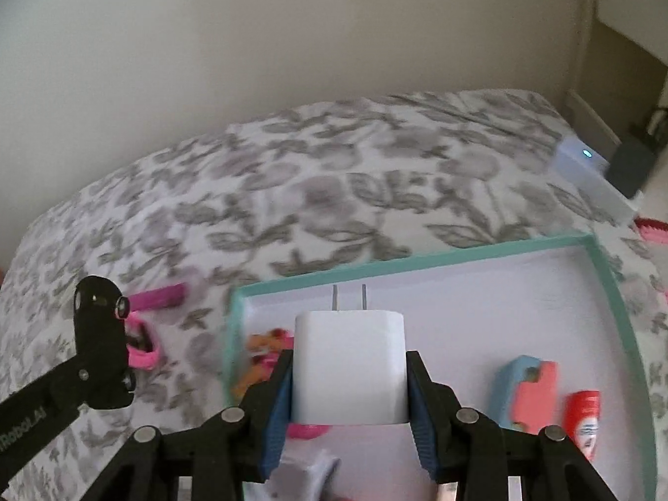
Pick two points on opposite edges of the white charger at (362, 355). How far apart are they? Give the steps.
Actual size ~ 3.9 cm
Endpoints: (293, 355), (404, 355)
Size in the image = 404 - 293 = 111 px
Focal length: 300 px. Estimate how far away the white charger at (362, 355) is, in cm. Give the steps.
Depth = focal length * actual size / size in the image = 300 * 3.9 / 111 = 10.5 cm
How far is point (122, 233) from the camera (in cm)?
33.8
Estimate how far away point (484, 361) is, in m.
0.191
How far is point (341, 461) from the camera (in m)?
0.175
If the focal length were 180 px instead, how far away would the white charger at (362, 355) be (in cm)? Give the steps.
Depth = focal length * actual size / size in the image = 180 * 3.9 / 111 = 6.3 cm
